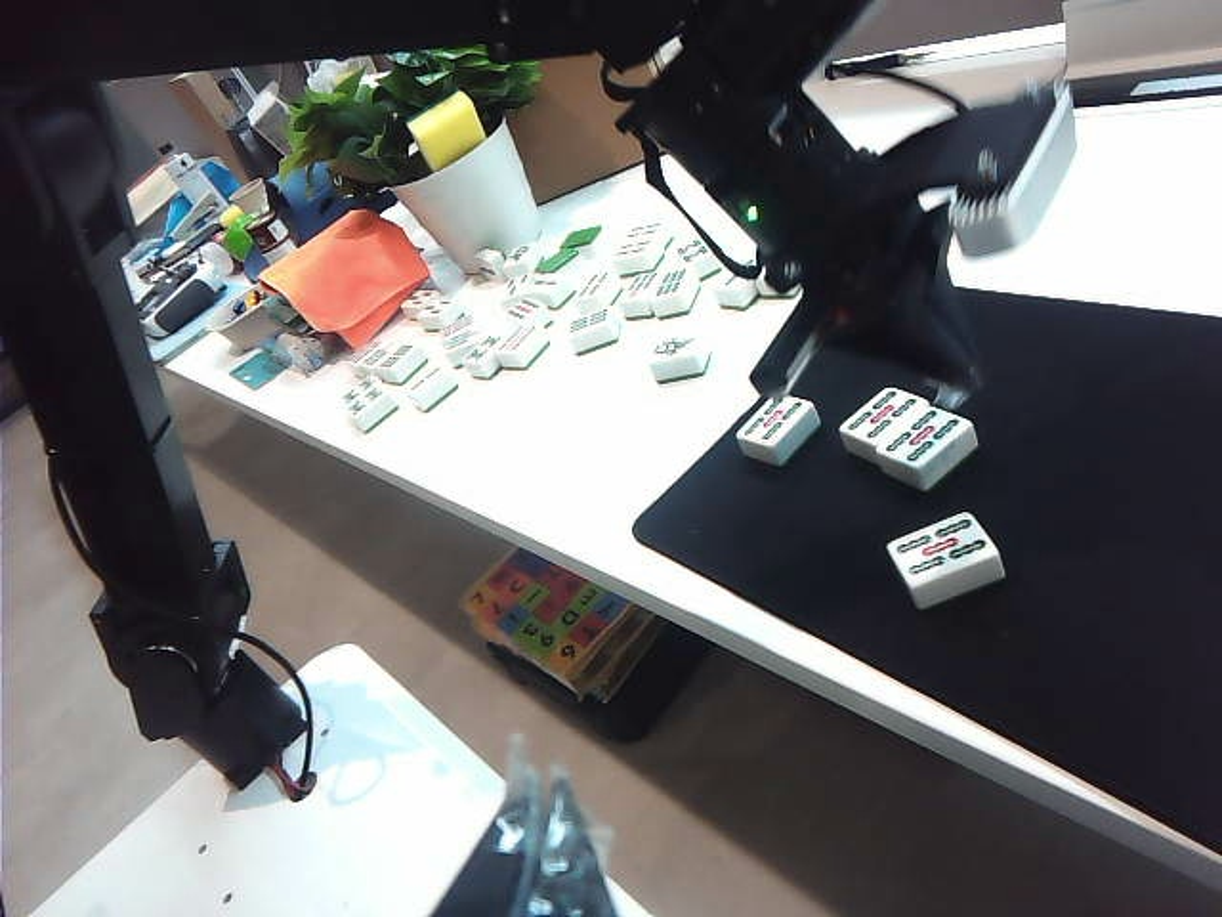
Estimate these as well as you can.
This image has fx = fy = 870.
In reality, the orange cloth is 154mm wide.
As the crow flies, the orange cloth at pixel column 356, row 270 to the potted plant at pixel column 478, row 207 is 165mm.
